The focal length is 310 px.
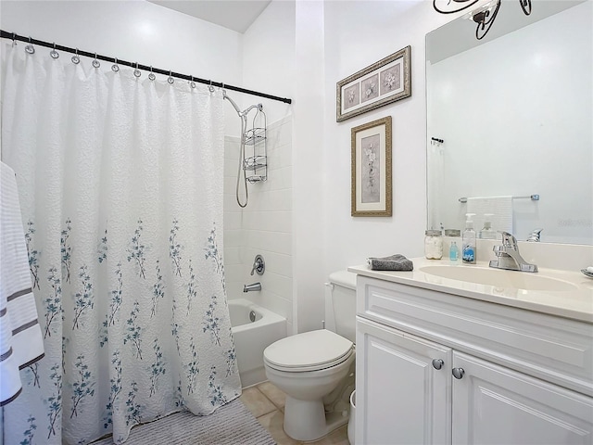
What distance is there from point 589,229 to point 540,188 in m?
0.21

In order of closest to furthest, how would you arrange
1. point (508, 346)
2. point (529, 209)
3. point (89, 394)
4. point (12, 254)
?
1. point (508, 346)
2. point (12, 254)
3. point (529, 209)
4. point (89, 394)

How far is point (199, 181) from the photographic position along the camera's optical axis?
1.79 m

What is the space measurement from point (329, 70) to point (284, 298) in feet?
5.14

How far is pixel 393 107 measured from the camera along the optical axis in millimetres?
1684

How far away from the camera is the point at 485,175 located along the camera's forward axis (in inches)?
52.7

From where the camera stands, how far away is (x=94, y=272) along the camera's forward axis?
5.01 ft

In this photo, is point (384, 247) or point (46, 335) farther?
point (384, 247)

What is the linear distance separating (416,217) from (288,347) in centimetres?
92

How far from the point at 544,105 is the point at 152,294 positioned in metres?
1.93

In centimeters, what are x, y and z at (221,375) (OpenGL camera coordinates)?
(-43, -89, -183)

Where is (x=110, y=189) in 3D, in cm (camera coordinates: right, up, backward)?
(-91, 16, -154)

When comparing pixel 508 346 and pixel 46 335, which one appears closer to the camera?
pixel 508 346

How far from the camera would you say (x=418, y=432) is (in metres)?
0.99

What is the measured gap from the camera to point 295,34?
6.79 feet

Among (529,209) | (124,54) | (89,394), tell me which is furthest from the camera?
(124,54)

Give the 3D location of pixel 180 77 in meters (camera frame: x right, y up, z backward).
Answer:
(-0.63, 0.78, -1.69)

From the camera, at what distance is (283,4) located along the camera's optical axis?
7.21ft

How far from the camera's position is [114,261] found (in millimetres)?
1536

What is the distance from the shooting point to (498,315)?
798mm

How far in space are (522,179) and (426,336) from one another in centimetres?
76

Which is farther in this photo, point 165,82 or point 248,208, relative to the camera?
point 248,208

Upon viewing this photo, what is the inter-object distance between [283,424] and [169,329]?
2.59 ft
